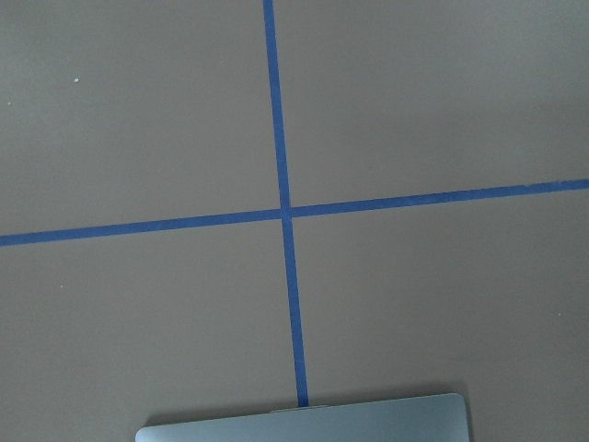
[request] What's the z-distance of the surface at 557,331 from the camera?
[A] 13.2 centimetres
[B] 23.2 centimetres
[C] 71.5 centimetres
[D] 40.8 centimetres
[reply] [D]
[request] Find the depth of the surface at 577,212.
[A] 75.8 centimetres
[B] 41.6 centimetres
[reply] [B]
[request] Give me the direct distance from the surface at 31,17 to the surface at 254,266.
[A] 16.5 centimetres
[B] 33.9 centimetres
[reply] [B]
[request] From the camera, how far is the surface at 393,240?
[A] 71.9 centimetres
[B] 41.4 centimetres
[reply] [B]
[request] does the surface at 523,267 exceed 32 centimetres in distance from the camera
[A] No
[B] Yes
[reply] [B]
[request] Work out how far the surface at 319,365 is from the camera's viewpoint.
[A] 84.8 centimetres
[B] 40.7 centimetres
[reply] [B]
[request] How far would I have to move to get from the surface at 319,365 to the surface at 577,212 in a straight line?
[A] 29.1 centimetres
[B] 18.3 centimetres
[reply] [A]
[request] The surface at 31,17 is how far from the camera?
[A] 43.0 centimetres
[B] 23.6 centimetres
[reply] [A]
